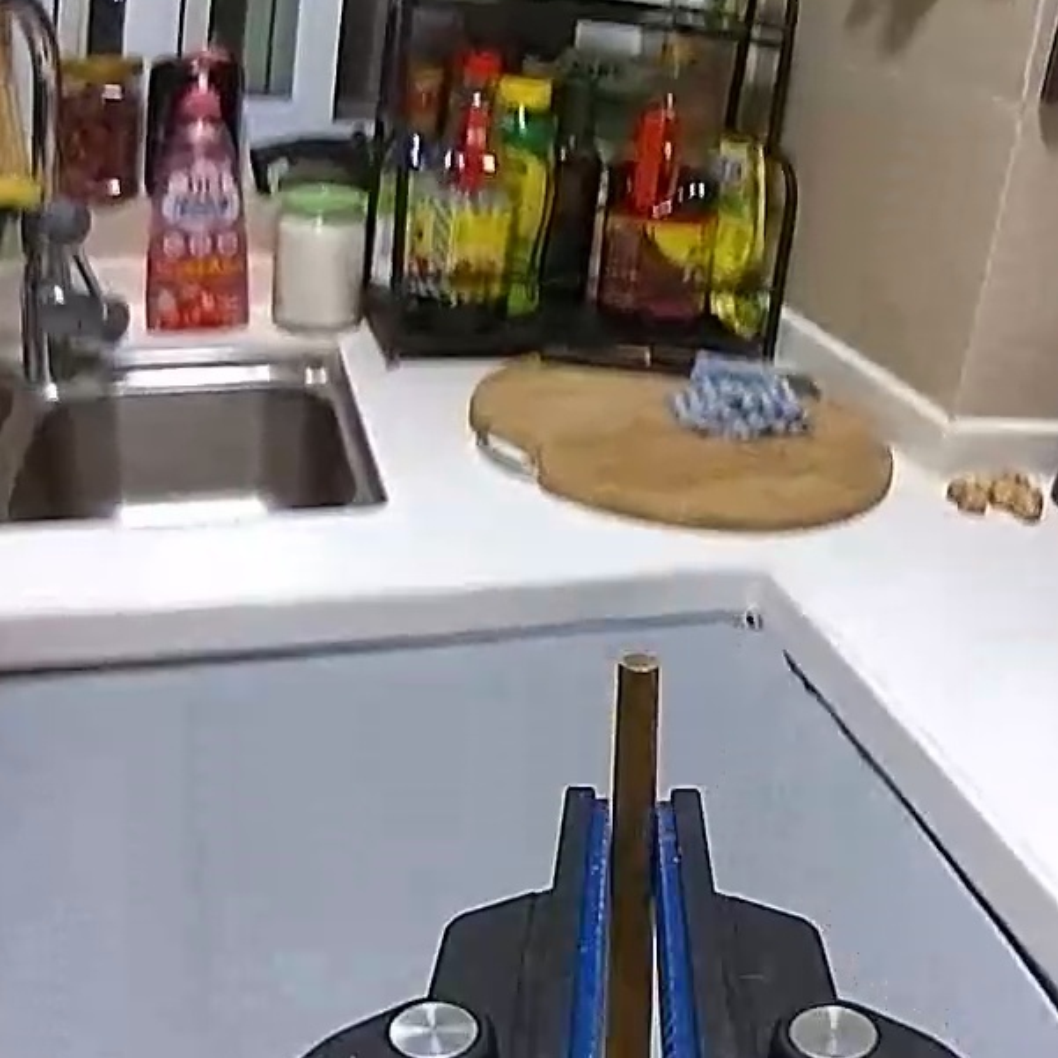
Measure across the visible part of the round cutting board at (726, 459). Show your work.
Physical span ≈ 33.8 cm
Opposite edges: (470, 421), (889, 484)
Span in pixels = √((889 − 470)² + (484 − 421)²) = 424 px
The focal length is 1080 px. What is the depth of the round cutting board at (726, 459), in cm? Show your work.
Distance from the camera = focal length × physical span / span in pixels = 1080 × 33.8 / 424 = 86.1 cm
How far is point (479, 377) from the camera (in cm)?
97.9
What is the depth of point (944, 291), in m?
0.868
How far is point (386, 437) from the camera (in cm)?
83.7
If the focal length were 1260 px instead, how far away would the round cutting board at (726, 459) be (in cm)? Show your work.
Distance from the camera = focal length × physical span / span in pixels = 1260 × 33.8 / 424 = 100.4 cm
